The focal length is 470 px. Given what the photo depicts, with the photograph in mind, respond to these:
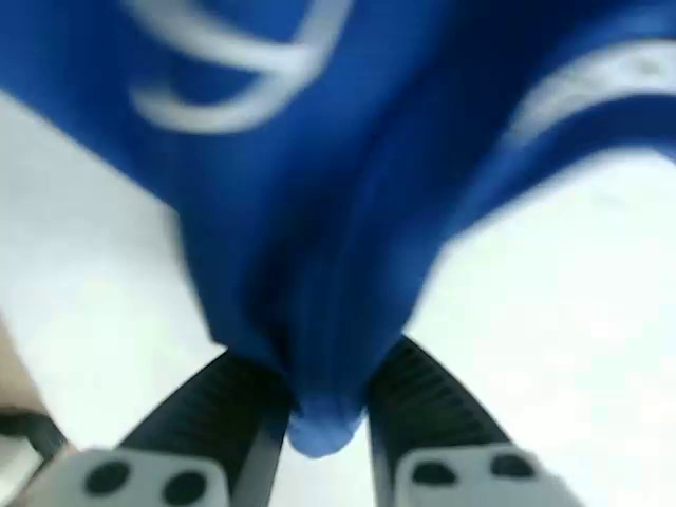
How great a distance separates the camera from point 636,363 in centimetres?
13.3

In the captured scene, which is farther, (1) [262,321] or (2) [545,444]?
(2) [545,444]

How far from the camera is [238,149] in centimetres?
10.6

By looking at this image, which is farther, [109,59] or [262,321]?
[262,321]

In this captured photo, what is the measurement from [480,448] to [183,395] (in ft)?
0.188

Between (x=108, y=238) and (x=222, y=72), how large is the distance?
2.08 inches

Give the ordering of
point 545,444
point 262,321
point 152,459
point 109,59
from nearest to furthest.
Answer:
point 152,459 → point 109,59 → point 262,321 → point 545,444

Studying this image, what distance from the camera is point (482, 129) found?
103mm

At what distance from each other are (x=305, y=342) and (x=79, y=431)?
9.2 cm

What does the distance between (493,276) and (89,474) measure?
9.5cm

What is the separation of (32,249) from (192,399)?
0.214 ft

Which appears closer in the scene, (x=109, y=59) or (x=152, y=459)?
(x=152, y=459)

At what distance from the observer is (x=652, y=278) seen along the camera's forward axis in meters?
0.120

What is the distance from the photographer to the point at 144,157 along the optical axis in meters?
0.108

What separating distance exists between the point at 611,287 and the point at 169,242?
0.368 feet

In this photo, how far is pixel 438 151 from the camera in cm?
10.5

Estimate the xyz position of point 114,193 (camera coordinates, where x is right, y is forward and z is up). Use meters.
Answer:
(-0.056, 0.114, 0.014)

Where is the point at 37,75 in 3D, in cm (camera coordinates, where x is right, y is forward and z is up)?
(-6.4, 9.8, 3.7)

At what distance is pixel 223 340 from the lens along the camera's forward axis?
12.6 cm

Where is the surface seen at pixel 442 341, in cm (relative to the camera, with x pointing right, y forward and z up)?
(2.6, 13.2, -2.4)

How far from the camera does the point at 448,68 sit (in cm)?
10.0

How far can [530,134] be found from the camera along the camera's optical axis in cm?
10.3

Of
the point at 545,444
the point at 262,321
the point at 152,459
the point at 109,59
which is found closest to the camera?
the point at 152,459
